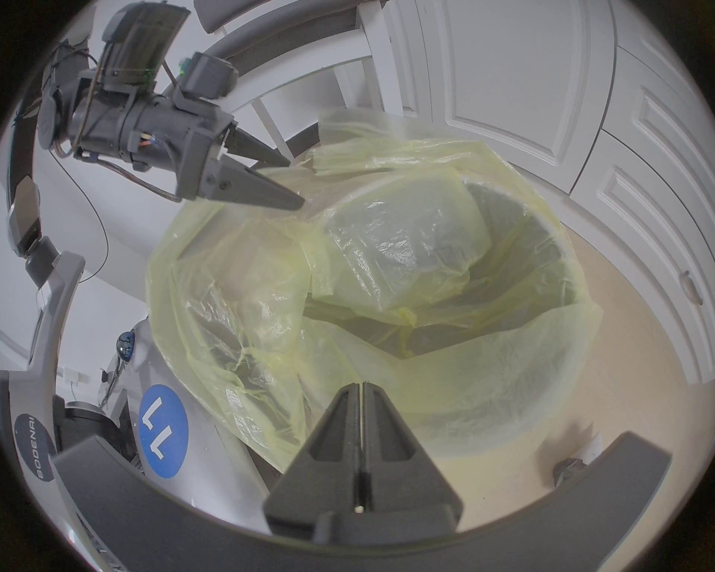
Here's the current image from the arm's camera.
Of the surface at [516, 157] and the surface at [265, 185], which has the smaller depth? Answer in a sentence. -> It looks like the surface at [265, 185] is nearer.
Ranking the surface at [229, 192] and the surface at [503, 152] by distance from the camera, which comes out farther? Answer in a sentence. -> That would be the surface at [503, 152].
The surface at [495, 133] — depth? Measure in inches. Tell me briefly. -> Close to 12.5 inches.
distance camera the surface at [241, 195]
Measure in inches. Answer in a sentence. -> That's 4.3 inches.
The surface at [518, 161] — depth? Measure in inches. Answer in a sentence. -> The camera is 12.8 inches from the surface at [518, 161].
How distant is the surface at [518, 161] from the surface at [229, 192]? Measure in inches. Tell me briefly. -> 22.4 inches
